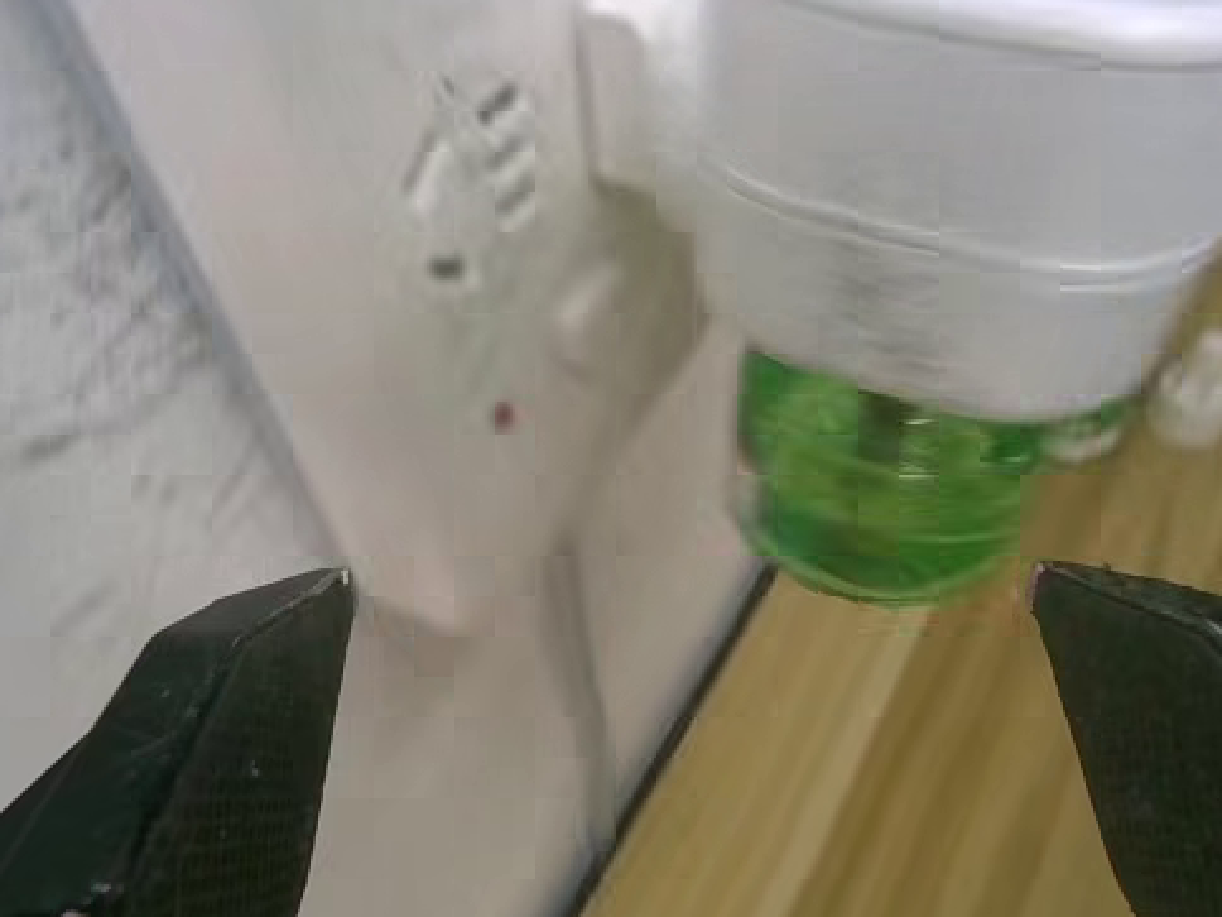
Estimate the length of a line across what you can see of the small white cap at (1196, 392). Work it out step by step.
Real size: about 4.4 cm
Endpoints: (1179, 445), (1217, 330)
Size in pixels = sqrt((1217 - 1179)^2 + (445 - 330)^2) = 121 px
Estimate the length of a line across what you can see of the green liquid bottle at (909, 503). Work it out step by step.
Real size: about 4.0 cm
Endpoints: (740, 458), (1016, 532)
Size in pixels = sqrt((1016 - 740)^2 + (532 - 458)^2) = 286 px
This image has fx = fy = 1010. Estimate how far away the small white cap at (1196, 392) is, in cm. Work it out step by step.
Distance from the camera = focal length * real size / size in pixels = 1010 * 4.4 / 121 = 36.7 cm
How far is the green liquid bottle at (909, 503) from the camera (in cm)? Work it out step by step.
Distance from the camera = focal length * real size / size in pixels = 1010 * 4.0 / 286 = 14.1 cm
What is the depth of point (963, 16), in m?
0.085
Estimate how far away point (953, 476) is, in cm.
12.5
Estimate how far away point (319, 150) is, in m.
0.098
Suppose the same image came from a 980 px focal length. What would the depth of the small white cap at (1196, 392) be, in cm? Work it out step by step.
Distance from the camera = focal length * real size / size in pixels = 980 * 4.4 / 121 = 35.6 cm
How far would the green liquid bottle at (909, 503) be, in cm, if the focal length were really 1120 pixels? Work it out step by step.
Distance from the camera = focal length * real size / size in pixels = 1120 * 4.0 / 286 = 15.7 cm
